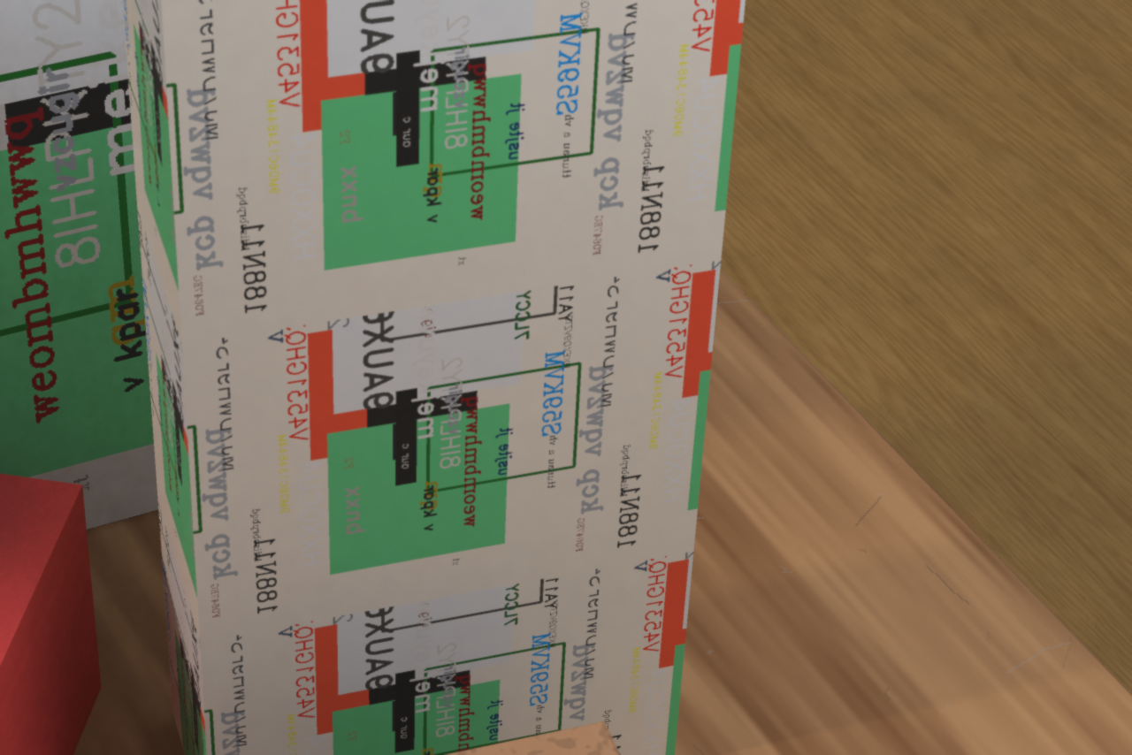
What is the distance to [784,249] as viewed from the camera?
7.274 ft

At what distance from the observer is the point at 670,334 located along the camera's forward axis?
443 millimetres

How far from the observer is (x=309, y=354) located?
0.423 meters

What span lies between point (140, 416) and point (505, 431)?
0.396 ft

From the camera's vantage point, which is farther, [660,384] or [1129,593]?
[1129,593]

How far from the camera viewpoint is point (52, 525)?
478 millimetres

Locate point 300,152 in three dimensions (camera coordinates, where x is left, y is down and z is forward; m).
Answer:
(0.039, -0.033, 0.399)

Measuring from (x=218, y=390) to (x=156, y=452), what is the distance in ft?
0.170

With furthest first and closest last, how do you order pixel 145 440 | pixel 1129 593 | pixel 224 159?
pixel 1129 593, pixel 145 440, pixel 224 159

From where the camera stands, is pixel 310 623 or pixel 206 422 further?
pixel 310 623

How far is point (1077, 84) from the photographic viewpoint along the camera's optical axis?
2428 mm

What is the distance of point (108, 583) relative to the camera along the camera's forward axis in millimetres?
541

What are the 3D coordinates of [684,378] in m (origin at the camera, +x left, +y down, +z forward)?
(-0.019, 0.000, 0.449)

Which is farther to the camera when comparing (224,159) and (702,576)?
(702,576)

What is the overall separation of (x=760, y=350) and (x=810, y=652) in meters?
0.094

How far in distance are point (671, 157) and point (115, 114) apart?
0.406ft

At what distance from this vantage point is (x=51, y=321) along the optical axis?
517mm

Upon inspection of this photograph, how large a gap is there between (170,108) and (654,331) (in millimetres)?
93

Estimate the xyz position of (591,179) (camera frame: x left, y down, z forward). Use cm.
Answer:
(-0.4, -3.0, 41.8)

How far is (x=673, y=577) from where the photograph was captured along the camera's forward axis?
1.567ft

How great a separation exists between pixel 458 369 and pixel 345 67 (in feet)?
0.202

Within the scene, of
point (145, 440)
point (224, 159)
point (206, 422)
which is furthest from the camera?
point (145, 440)

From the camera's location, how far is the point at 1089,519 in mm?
1976
